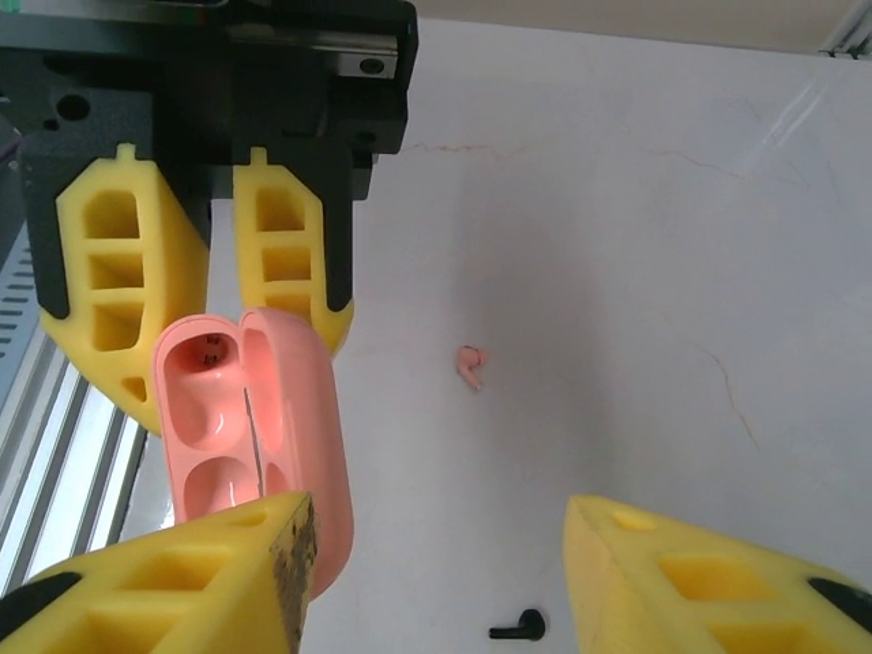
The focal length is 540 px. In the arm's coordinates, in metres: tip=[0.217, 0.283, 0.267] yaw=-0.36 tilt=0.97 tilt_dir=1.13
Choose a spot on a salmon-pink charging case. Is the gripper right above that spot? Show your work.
Salmon-pink charging case: pixel (210, 360)
Spot straight below the gripper: (388, 586)
Gap right in the picture ≈ -0.049 m
Gap up in the picture ≈ 0.034 m
Picture right, in the arm's axes = (cos(yaw), sin(yaw)) = (cos(-0.36), sin(-0.36)) = (0.936, -0.352)
Picture up, in the arm's axes = (-sin(yaw), cos(yaw)) = (0.352, 0.936)
Move = gap right × picture right + gap up × picture up = -0.049 × (0.936, -0.352) + 0.034 × (0.352, 0.936) = (-0.034, 0.049) m
Goal = tip + move = (0.217, 0.283) + (-0.034, 0.049) = (0.183, 0.332) m
Distance to move = √((-0.034)² + 0.049²) = 0.060 m
Lined up (within 0.02 m)? 0.060 ≥ 0.02, so no
